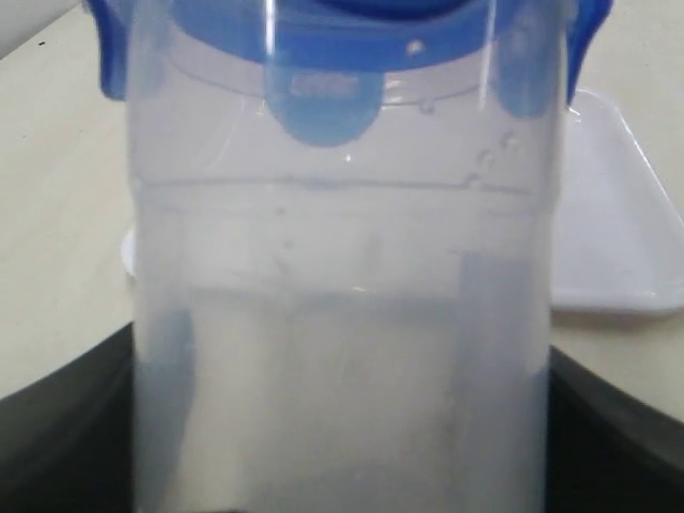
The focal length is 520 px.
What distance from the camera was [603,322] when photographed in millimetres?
209

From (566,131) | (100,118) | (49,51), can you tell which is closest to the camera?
(566,131)

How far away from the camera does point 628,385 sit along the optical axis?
0.617 feet

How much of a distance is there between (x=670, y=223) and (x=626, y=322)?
6.9 cm

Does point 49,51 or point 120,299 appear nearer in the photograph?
point 120,299

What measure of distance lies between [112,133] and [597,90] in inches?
12.70

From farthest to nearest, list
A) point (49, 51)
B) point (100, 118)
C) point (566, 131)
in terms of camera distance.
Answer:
point (49, 51)
point (100, 118)
point (566, 131)

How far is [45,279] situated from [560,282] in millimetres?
235

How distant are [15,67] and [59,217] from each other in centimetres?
24.6

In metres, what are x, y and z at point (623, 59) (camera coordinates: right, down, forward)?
(0.203, -0.124, 0.381)

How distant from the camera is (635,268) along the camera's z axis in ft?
0.752

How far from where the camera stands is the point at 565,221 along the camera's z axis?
0.256 m

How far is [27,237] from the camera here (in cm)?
27.6

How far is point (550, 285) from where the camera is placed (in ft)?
0.741

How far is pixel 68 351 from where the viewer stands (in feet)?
0.714

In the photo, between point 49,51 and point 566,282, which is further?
point 49,51

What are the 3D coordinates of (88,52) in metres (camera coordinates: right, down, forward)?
(-0.221, -0.158, 0.467)

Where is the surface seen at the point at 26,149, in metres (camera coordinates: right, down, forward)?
(-0.205, -0.054, 0.347)

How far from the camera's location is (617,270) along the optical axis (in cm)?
22.9

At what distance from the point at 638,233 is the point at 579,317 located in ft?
0.210

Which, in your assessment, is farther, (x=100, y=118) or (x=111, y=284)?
(x=100, y=118)

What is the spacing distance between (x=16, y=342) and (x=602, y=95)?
352 millimetres

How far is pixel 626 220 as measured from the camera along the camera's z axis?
25.3 cm
